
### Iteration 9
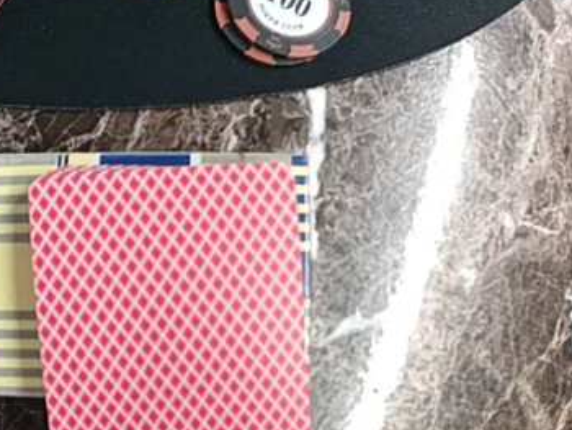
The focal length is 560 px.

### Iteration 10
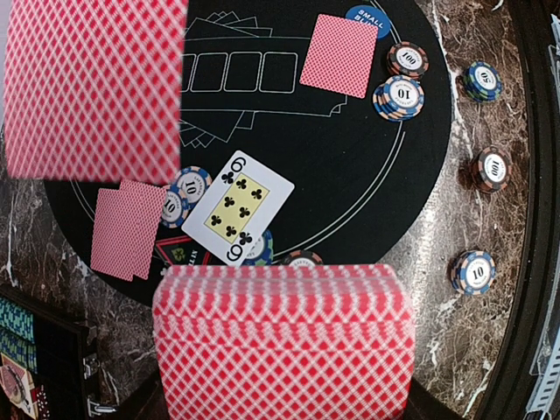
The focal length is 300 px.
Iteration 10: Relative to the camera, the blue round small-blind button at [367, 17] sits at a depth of 10.2 inches.
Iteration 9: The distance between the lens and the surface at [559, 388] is 7.4 inches.
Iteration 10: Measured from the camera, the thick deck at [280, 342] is 2.4 inches away.
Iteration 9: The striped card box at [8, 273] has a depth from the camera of 5.2 inches.
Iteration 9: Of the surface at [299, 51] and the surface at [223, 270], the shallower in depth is the surface at [223, 270].
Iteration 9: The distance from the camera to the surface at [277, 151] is 6.8 inches.
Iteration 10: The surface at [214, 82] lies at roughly 10.9 inches from the camera.
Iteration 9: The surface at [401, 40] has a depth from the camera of 7.2 inches.
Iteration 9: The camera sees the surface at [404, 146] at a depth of 7.2 inches.
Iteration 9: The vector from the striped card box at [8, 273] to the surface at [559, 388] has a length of 7.5 inches.
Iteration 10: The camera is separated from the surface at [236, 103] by 10.7 inches.
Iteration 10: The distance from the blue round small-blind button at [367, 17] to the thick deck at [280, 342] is 12.5 inches.
